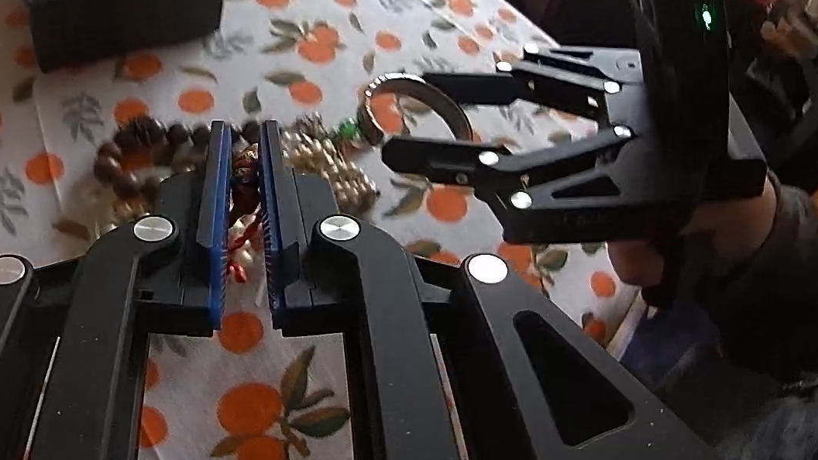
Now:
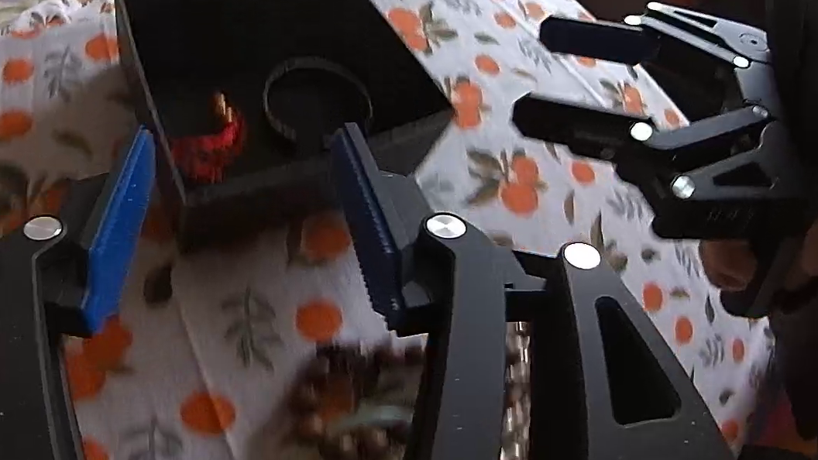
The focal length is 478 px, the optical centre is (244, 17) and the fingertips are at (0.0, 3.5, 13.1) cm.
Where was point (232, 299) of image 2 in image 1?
[72, 99]
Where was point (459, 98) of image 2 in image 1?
out of view
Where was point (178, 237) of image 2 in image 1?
[40, 63]
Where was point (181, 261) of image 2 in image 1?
[41, 76]
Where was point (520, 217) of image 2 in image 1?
[315, 64]
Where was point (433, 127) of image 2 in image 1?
out of view
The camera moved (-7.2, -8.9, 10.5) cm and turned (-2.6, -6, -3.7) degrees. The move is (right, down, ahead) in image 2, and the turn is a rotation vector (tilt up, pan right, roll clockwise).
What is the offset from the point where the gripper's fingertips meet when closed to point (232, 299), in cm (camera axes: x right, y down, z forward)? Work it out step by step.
Match in image 1: (72, 99)
Lens distortion: too large to triangulate
Depth by eye ≈ 17.5 cm
Right of the camera ≈ -0.5 cm
Down from the camera ≈ 11.8 cm
Offset = (right, down, depth) − fingertips = (-0.5, 11.8, 17.5) − (0.0, 3.5, 13.1) = (-0.5, 8.3, 4.4) cm
Between the fingers? no
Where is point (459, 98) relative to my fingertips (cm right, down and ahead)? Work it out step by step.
Match in image 1: out of view, so can't triangulate
Depth by eye ≈ 27.8 cm
Right of the camera ≈ 13.6 cm
Down from the camera ≈ 5.1 cm
Offset = (right, down, depth) − fingertips = (13.6, 5.1, 27.8) − (0.0, 3.5, 13.1) = (13.6, 1.6, 14.7) cm
Between the fingers? no
